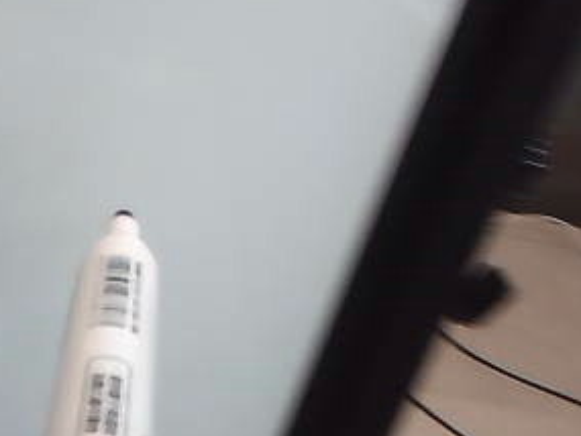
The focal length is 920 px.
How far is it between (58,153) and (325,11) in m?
0.10

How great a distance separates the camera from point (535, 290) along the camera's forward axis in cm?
230.1

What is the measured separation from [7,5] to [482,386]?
1.70 meters

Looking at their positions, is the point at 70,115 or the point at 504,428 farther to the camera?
the point at 504,428

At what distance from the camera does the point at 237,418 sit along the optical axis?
0.36 meters

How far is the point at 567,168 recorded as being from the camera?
8.449 ft

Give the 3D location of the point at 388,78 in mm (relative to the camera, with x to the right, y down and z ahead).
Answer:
(31, -45, 304)

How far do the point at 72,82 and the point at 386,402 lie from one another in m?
0.16

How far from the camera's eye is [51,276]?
325 mm

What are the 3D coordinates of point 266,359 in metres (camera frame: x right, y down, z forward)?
(-0.009, 0.053, 0.352)

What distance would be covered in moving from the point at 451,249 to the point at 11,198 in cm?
15.0

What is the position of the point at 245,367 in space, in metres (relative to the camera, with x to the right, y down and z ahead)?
(-0.017, 0.056, 0.353)

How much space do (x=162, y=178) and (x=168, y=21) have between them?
0.06 metres

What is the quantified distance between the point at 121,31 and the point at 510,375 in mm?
1752

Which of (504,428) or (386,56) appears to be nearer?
(386,56)

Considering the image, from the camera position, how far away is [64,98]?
0.29m

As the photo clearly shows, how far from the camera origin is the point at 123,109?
0.30m

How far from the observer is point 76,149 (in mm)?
304

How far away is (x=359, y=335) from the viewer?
0.34 meters

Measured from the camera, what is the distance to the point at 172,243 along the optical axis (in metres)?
0.33
